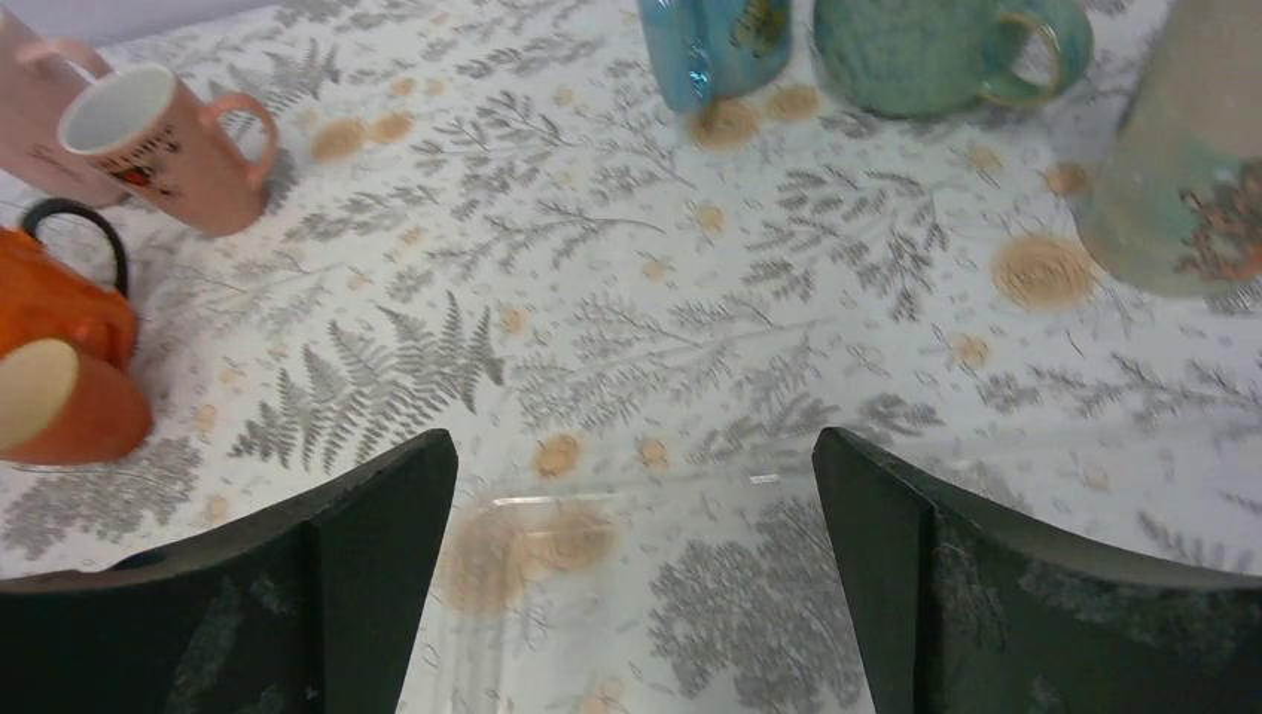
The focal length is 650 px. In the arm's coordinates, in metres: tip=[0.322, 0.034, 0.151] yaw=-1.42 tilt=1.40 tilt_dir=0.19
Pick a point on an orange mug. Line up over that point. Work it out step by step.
Orange mug: pixel (76, 417)
Going straight down, the gripper lands at: (712, 568)
Offset right in the picture ≈ -0.303 m
Offset up in the picture ≈ 0.074 m
Picture right, in the arm's axes = (cos(yaw), sin(yaw)) = (cos(-1.42), sin(-1.42)) = (0.150, -0.989)
Picture up, in the arm's axes = (-sin(yaw), cos(yaw)) = (0.989, 0.150)
Move = offset right × picture right + offset up × picture up = -0.303 × (0.150, -0.989) + 0.074 × (0.989, 0.150) = (0.028, 0.311) m
Goal = tip + move = (0.322, 0.034) + (0.028, 0.311) = (0.350, 0.345) m
Length of the move = √(0.028² + 0.311²) = 0.312 m
Lined up already (within 0.02 m)? 0.312 ≥ 0.02, so no
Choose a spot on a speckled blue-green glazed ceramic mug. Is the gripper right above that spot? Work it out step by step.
Speckled blue-green glazed ceramic mug: pixel (721, 43)
Going straight down, the gripper lands at: (712, 568)
Offset right in the picture ≈ 0.027 m
Offset up in the picture ≈ 0.263 m
Picture right, in the arm's axes = (cos(yaw), sin(yaw)) = (cos(-1.42), sin(-1.42)) = (0.150, -0.989)
Picture up, in the arm's axes = (-sin(yaw), cos(yaw)) = (0.989, 0.150)
Move = offset right × picture right + offset up × picture up = 0.027 × (0.150, -0.989) + 0.263 × (0.989, 0.150) = (0.264, 0.013) m
Goal = tip + move = (0.322, 0.034) + (0.264, 0.013) = (0.586, 0.047) m
Length of the move = √(0.264² + 0.013²) = 0.264 m
Lined up (within 0.02 m)? 0.264 ≥ 0.02, so no
